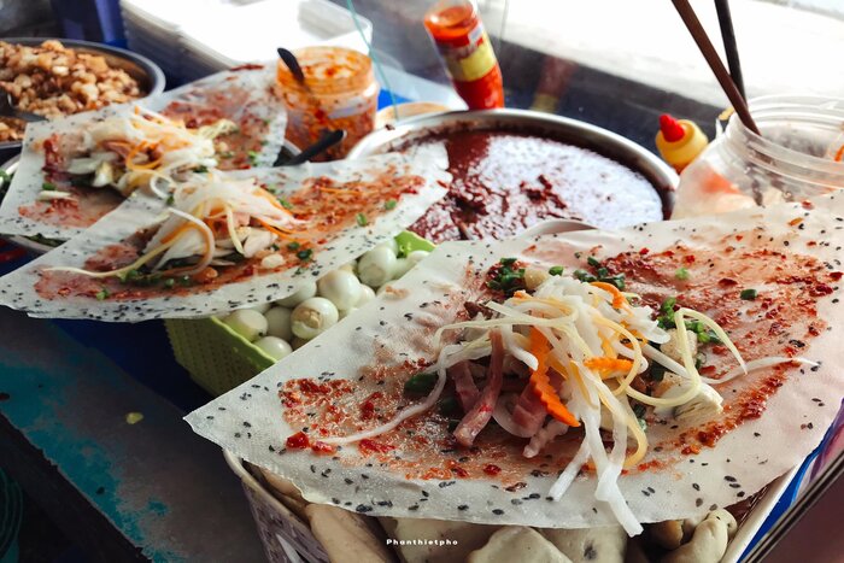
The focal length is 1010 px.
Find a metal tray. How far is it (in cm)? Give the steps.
Pixel: (532, 127)
Edge pixels: (365, 136), (677, 175)
Size in pixels = √((677 − 365)² + (175 − 136)²) = 314 px
Actual size ≈ 32.3 cm
Depth = focal length × actual size ÷ size in pixels = 1010 × 32.3 ÷ 314 = 103.9 cm
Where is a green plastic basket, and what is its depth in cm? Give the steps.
Pixel: (229, 346)
Edge pixels: (186, 368), (429, 242)
Size in pixels = √((429 − 186)² + (368 − 242)²) = 274 px
Actual size ≈ 20.7 cm
Depth = focal length × actual size ÷ size in pixels = 1010 × 20.7 ÷ 274 = 76.3 cm
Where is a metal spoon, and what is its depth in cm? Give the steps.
Pixel: (314, 148)
Edge pixels: (274, 165), (345, 132)
Size in pixels = √((345 − 274)² + (165 − 132)²) = 78 px
Actual size ≈ 7.4 cm
Depth = focal length × actual size ÷ size in pixels = 1010 × 7.4 ÷ 78 = 95.8 cm
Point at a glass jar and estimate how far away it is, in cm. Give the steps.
Pixel: (329, 97)
Edge pixels: (322, 159), (334, 47)
Size in pixels = √((334 − 322)² + (159 − 47)²) = 113 px
Actual size ≈ 11.4 cm
Depth = focal length × actual size ÷ size in pixels = 1010 × 11.4 ÷ 113 = 101.9 cm
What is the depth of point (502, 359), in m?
0.64
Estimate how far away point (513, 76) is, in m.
1.42
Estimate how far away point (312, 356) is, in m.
0.67
